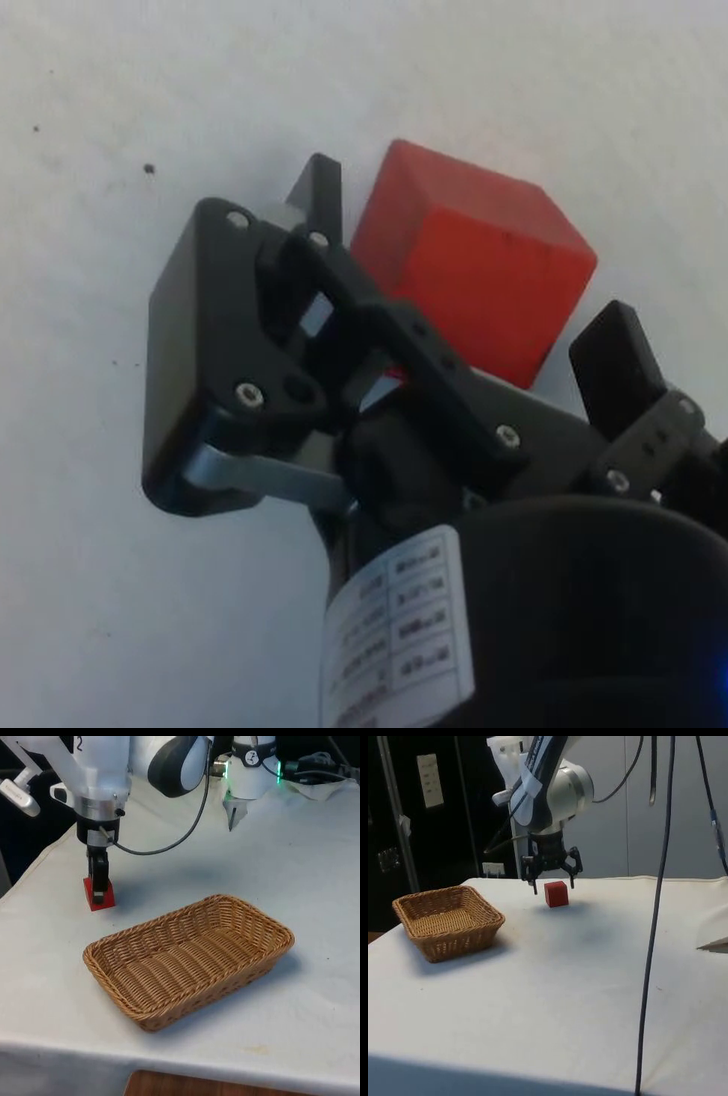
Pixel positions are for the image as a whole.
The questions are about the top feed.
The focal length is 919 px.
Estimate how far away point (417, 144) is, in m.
0.263
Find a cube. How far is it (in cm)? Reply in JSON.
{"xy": [472, 273], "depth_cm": 22.6}
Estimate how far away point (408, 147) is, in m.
0.256
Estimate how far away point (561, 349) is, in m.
0.308
